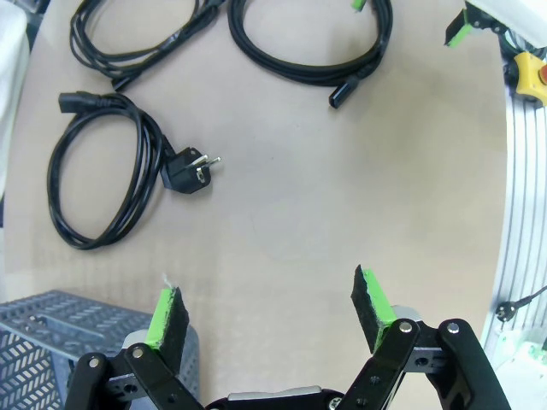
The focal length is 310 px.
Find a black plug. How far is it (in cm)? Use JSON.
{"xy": [185, 171], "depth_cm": 25.3}
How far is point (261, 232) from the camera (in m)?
0.28
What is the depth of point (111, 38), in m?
0.28
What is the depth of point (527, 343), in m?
0.40
